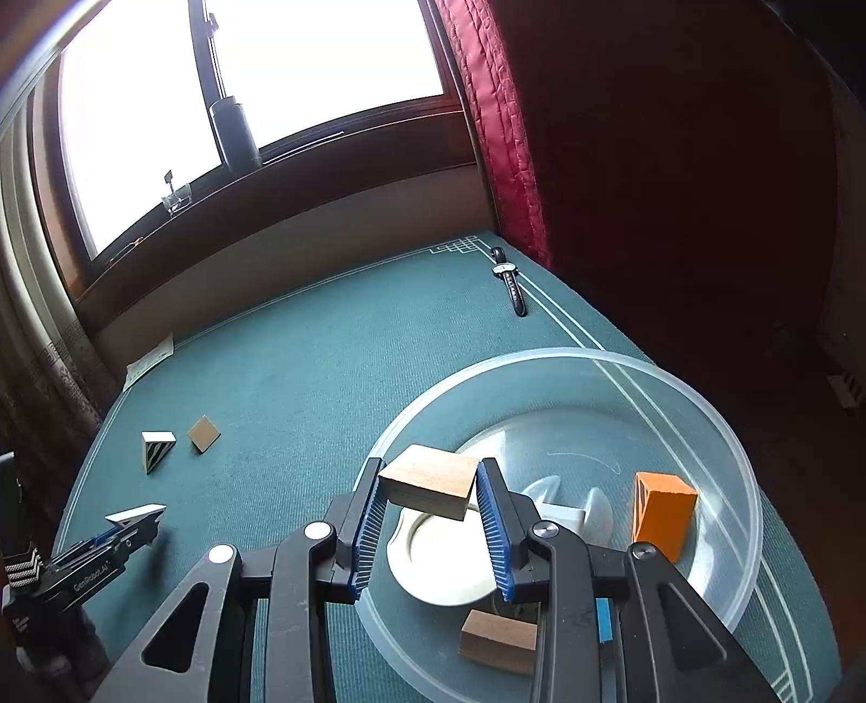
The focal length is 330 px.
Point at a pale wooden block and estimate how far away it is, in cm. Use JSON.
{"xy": [425, 479], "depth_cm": 11.1}
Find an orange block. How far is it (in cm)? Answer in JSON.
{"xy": [666, 501], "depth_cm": 13.1}
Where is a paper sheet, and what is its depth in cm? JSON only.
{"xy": [163, 350], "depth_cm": 50.9}
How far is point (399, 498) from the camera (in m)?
0.11
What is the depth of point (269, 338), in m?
0.42
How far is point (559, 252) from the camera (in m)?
0.38
